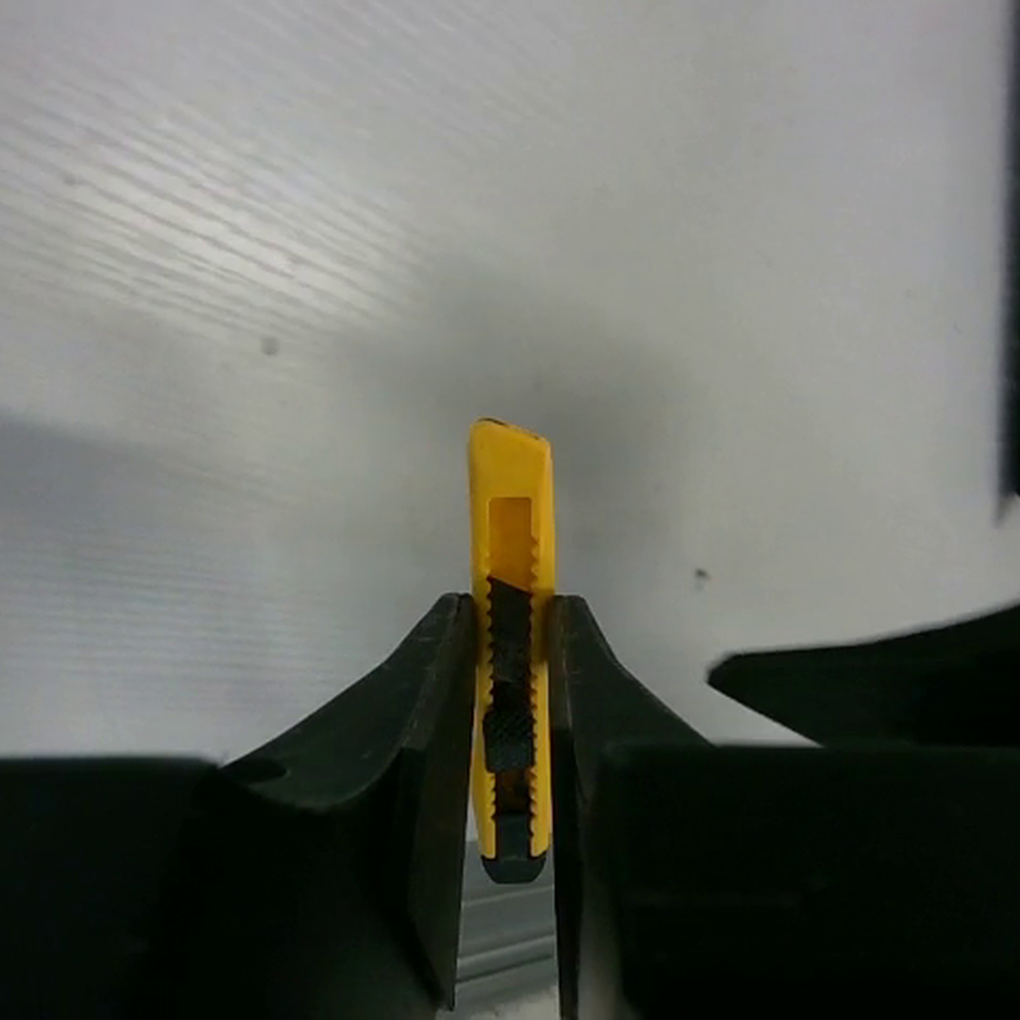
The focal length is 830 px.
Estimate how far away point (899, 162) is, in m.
0.339
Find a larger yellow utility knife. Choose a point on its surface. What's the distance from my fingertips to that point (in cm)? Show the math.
Where the fingertips would meet: at (510, 613), depth ≈ 14.9 cm
Larger yellow utility knife: at (506, 457), depth ≈ 13.5 cm
Ahead = object depth - fingertip depth = 13.5 - 14.9 = -1.4 cm
Right of the fingertips ≈ 0.0 cm
Down from the fingertips ≈ -2.7 cm
Straight-line distance = √(ahead² + right² + down²) = √((-1.4)² + 0.0² + (-2.7)²) = 3.0 cm
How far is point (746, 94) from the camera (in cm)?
27.0
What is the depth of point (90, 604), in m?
0.187
